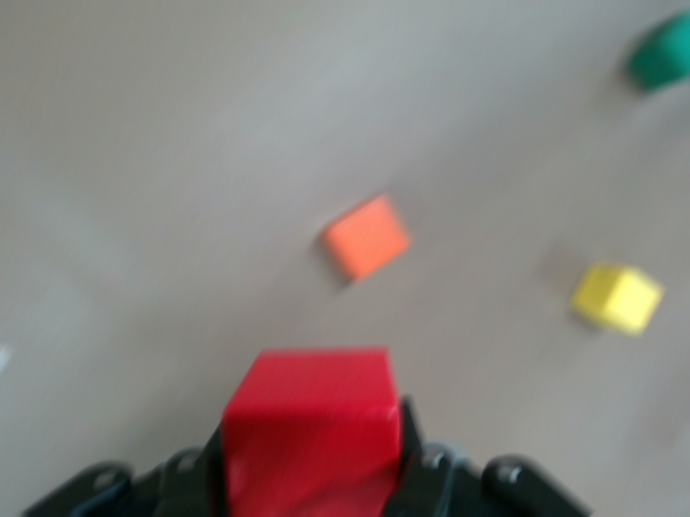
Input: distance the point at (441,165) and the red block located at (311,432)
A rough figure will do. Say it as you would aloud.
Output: Thirty-four centimetres
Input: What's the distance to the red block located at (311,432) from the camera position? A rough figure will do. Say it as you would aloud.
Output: Eleven centimetres
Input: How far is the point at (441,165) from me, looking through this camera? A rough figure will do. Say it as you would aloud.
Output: Forty centimetres
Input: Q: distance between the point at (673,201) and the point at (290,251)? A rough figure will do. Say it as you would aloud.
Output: Forty-five centimetres
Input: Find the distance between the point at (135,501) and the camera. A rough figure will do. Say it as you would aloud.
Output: Eleven centimetres
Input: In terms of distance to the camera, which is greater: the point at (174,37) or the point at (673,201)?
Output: The point at (673,201)
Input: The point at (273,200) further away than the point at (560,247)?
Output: No
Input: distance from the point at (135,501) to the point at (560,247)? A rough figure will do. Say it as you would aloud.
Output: Forty-five centimetres
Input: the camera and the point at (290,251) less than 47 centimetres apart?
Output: Yes
